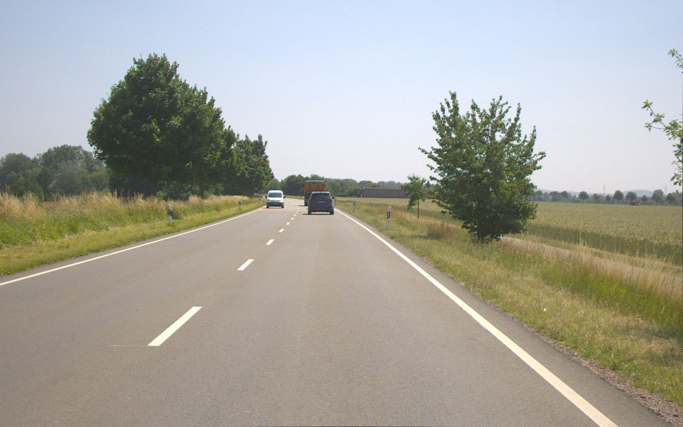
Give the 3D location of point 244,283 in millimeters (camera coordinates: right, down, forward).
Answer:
(-1616, 1262, 20844)

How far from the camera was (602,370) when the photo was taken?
1099 centimetres

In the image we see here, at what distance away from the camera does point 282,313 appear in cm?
1559

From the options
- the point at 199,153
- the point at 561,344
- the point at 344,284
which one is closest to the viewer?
the point at 561,344

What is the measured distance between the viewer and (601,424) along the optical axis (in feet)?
26.9

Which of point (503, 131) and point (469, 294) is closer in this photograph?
point (469, 294)

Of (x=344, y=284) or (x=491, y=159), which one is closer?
(x=344, y=284)

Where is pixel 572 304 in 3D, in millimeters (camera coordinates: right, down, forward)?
(3401, 1375, 17780)

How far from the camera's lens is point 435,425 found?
26.6 feet

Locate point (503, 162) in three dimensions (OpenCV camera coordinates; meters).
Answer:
(5.99, -1.69, 44.47)

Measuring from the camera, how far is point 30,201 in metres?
33.5

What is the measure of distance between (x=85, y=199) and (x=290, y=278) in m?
21.4

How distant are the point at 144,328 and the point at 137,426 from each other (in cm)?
579

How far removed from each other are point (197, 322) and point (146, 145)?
48953 mm

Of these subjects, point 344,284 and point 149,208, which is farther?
point 149,208

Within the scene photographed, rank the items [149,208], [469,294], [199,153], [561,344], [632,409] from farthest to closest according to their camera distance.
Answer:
[199,153]
[149,208]
[469,294]
[561,344]
[632,409]

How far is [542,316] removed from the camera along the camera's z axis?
15.5 metres

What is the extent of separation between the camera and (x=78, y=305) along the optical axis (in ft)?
54.1

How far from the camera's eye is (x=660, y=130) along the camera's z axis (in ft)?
51.3

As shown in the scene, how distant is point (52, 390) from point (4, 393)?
364mm

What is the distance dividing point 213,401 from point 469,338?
14.9ft

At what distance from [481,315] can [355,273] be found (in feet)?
26.4

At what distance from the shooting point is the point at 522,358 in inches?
451
